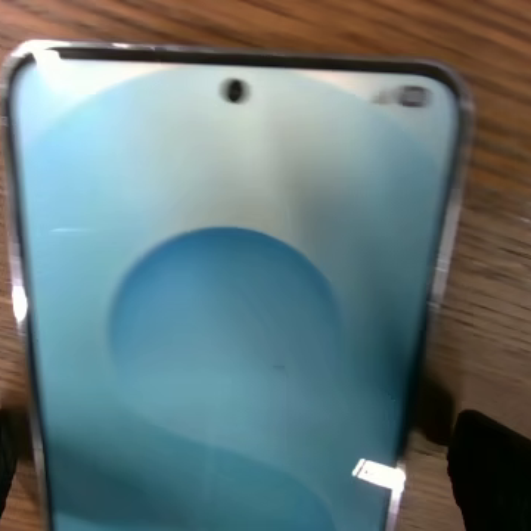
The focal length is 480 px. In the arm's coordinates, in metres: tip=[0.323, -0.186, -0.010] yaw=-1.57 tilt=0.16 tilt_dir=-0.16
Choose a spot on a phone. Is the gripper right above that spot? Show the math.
Phone: at (235, 177)
Spot straight below the gripper: (233, 436)
Offset right in the image ≈ 0.000 m
Offset up in the image ≈ 0.052 m
Image right, in the arm's axes = (cos(yaw), sin(yaw)) = (cos(-1.57), sin(-1.57)) = (0.001, -1.000)
Image up, in the arm's axes = (-sin(yaw), cos(yaw)) = (1.000, 0.001)
Move = offset right × image right + offset up × image up = 0.000 × (0.001, -1.000) + 0.052 × (1.000, 0.001) = (0.052, 0.000) m
Target = tip + move = (0.323, -0.186) + (0.052, 0.000) = (0.375, -0.186) m
Length of the move = √(0.052² + 0.000²) = 0.052 m
Lined up (within 0.02 m)? 0.052 ≥ 0.02, so no
